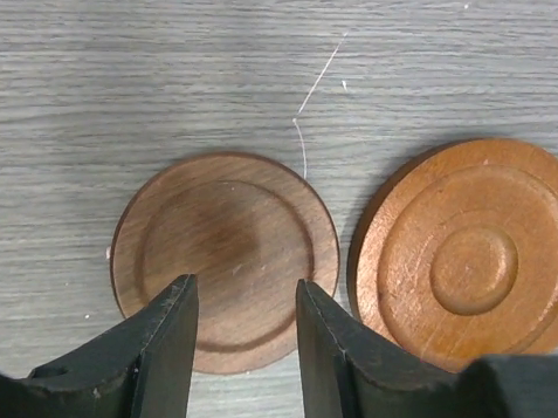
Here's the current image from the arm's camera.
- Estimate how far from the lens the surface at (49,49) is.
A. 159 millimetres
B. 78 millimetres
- A
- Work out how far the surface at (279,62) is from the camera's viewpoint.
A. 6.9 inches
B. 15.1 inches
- A
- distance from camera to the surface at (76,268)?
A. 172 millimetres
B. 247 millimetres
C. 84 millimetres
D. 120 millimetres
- A
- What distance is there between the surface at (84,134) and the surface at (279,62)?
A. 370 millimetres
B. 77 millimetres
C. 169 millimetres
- B
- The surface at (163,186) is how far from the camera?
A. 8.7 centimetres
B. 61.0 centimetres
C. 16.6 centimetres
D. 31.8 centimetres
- C
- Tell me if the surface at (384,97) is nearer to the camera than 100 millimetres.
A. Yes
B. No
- B
